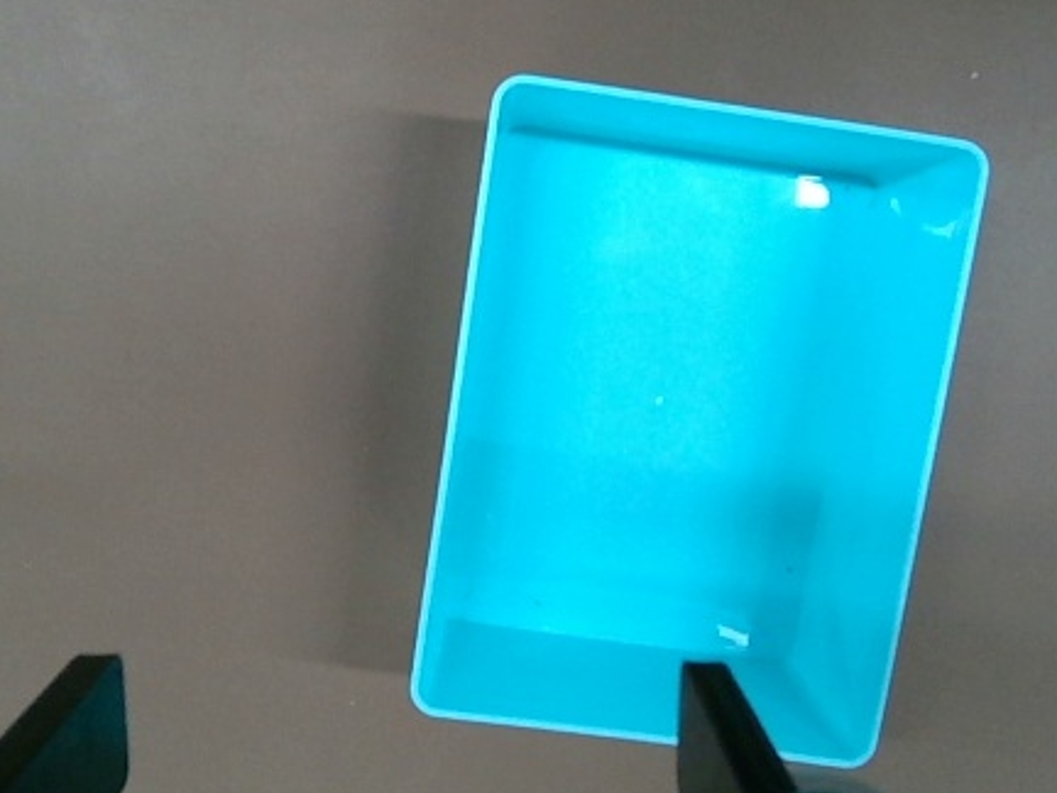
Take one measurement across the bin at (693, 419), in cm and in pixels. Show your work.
Real size ≈ 25.8 cm
Edge pixels: (455, 392), (932, 459)
Size in pixels = √((932 − 455)² + (459 − 392)²) = 482 px
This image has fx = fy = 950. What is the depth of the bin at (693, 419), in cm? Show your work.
Depth = focal length × real size ÷ size in pixels = 950 × 25.8 ÷ 482 = 50.9 cm
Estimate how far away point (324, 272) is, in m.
0.556
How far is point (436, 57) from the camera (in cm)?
54.5
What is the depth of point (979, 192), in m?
0.445
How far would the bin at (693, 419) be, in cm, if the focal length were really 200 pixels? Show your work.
Depth = focal length × real size ÷ size in pixels = 200 × 25.8 ÷ 482 = 10.7 cm
